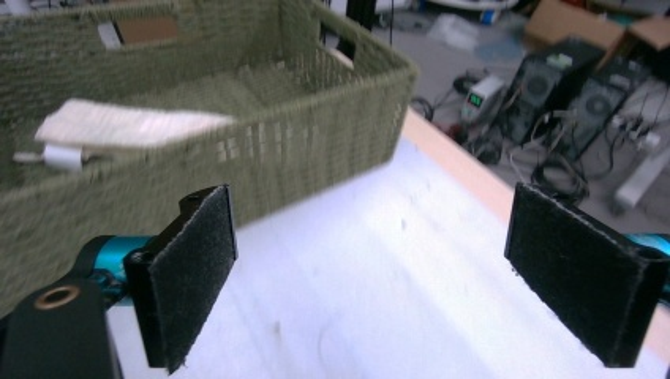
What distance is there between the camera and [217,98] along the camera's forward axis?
45.0cm

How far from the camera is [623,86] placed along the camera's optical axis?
1.258 metres

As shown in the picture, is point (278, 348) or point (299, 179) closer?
point (278, 348)

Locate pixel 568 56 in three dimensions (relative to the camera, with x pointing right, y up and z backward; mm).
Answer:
(923, 526, -1347)

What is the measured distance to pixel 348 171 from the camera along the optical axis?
36.5 cm

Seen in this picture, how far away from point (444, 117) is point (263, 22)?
52.58 inches

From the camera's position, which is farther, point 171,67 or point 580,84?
point 580,84

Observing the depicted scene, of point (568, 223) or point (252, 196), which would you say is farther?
point (252, 196)

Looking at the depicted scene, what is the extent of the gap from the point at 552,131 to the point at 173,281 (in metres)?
1.698

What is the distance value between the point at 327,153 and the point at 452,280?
0.161 metres

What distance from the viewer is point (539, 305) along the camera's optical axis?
296 mm

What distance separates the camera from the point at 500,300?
296mm

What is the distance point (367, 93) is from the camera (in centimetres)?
29.6

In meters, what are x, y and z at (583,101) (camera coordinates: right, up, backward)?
(0.972, 0.340, -1.330)

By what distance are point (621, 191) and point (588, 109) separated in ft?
1.100

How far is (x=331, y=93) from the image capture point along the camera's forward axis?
27.5 cm

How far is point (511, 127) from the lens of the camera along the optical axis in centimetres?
149.6

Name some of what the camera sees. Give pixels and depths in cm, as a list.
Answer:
- basket [236, 158]: 26.0 cm
- cloth [119, 125]: 38.2 cm
